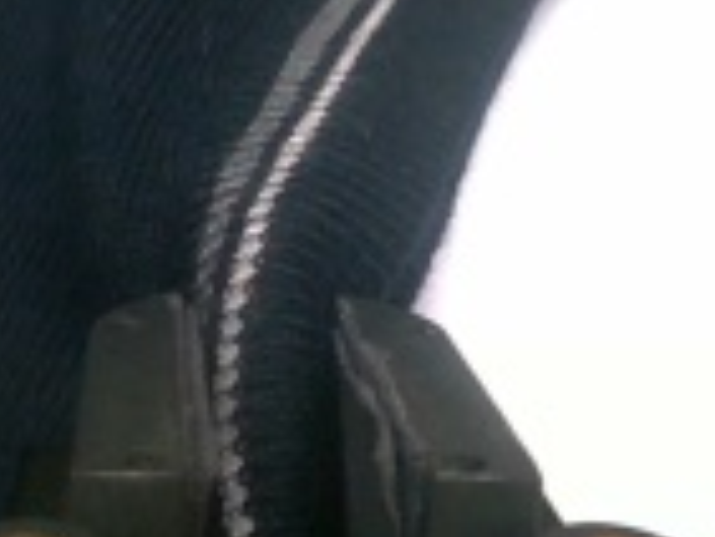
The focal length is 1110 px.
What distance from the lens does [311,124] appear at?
0.405ft

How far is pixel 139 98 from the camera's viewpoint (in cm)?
12.4

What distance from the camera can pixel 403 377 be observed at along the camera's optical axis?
0.090m

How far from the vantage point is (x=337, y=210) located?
4.64 inches

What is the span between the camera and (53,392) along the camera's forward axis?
0.333 ft

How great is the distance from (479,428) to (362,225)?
0.040 m

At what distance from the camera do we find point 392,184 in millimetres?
125

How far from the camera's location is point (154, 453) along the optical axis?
0.251 ft

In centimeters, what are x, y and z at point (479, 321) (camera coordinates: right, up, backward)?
(1.4, -0.6, -13.3)

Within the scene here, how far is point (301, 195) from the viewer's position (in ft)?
0.380

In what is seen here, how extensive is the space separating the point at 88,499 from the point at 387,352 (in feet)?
0.102

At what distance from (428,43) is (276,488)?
0.071 m

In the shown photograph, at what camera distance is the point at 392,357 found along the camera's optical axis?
0.094m

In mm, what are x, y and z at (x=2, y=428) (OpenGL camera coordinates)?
(-33, -15, -97)

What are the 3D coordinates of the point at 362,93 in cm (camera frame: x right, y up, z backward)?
(0.0, 2.0, -13.0)
